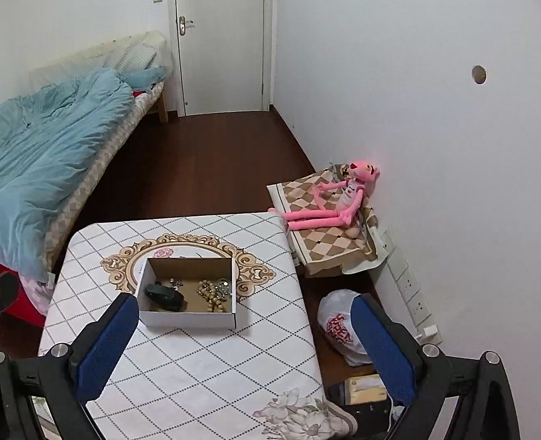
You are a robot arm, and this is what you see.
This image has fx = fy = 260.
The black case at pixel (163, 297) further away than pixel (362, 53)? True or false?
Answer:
False.
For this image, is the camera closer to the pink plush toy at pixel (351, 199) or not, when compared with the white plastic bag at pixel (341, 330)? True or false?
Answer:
False.
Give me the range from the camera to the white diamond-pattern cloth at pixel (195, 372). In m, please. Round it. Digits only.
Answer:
0.37
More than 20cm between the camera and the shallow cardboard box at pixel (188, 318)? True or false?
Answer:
True.
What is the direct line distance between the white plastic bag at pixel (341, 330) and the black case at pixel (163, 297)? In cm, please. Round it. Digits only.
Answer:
54
